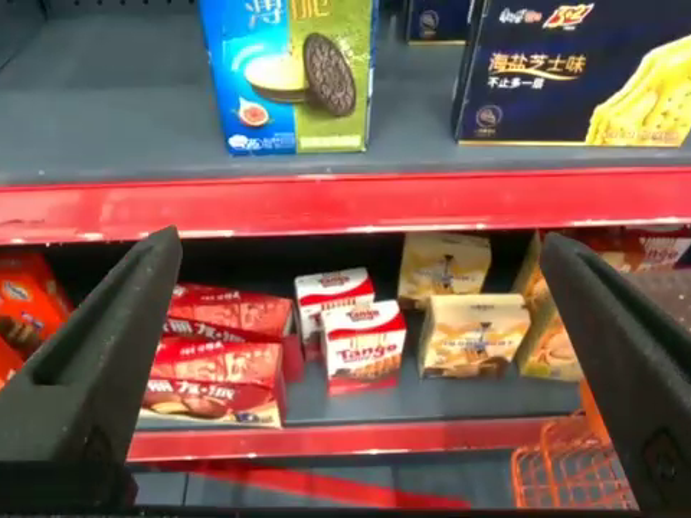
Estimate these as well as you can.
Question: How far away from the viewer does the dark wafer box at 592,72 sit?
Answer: About 10 in

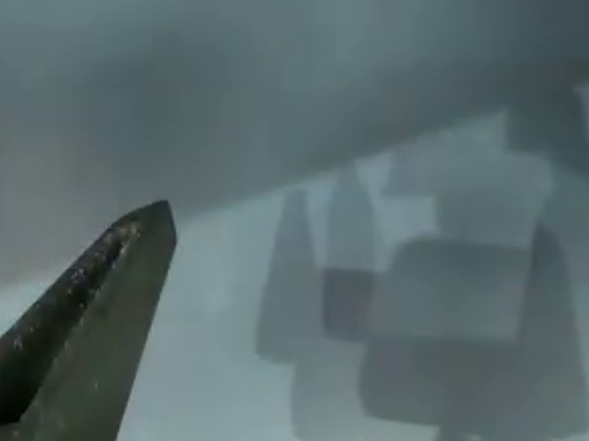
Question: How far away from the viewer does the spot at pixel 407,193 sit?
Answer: About 9 in

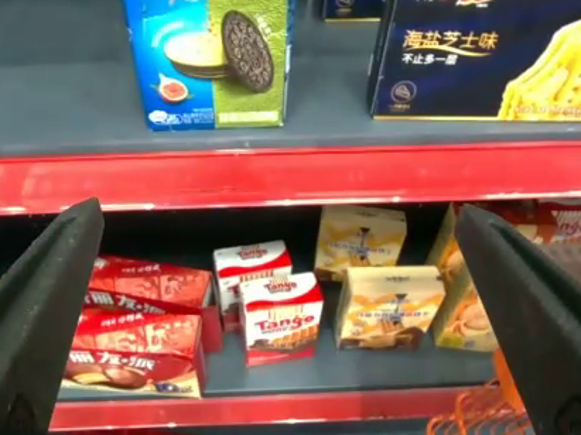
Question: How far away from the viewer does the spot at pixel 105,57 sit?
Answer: About 13 in

